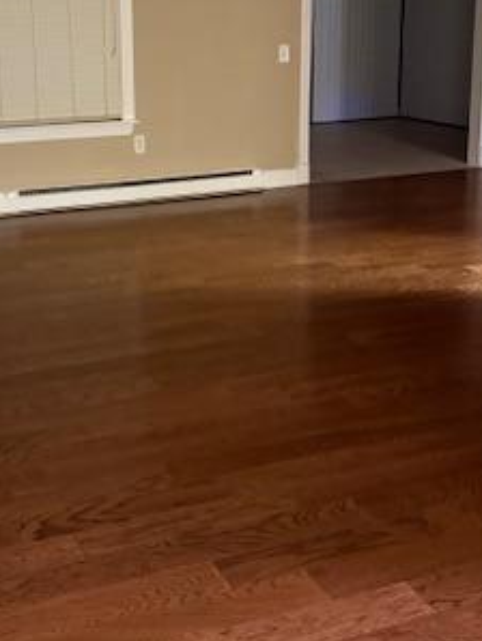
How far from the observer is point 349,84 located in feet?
31.4

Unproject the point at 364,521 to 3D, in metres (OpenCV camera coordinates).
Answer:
(0.33, 0.54, 2.65)

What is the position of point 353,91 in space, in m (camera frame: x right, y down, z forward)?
(1.20, -2.42, 9.63)

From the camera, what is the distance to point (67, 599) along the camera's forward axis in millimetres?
2301

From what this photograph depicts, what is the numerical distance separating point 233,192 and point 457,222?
1600 millimetres

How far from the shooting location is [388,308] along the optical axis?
4324mm

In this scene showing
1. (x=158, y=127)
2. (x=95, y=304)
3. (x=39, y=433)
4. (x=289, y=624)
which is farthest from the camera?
(x=158, y=127)

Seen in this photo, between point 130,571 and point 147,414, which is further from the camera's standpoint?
point 147,414

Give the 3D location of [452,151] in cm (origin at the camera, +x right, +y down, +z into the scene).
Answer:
(183, -147, 804)

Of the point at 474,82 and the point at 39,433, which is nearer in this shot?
the point at 39,433

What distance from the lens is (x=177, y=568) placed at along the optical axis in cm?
243

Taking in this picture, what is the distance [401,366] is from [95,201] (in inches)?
122

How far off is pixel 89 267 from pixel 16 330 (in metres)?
0.93

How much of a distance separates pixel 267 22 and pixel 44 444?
4.18 m

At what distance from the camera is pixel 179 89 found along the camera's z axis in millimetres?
6177

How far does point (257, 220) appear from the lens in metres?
5.84

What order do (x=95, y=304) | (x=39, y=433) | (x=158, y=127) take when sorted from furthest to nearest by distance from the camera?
(x=158, y=127), (x=95, y=304), (x=39, y=433)

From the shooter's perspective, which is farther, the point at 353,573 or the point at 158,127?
the point at 158,127

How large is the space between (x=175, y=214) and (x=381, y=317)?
7.13 feet

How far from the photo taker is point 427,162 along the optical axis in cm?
764

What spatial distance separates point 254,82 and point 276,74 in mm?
181

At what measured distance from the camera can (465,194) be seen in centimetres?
652

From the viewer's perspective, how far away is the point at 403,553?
2513mm
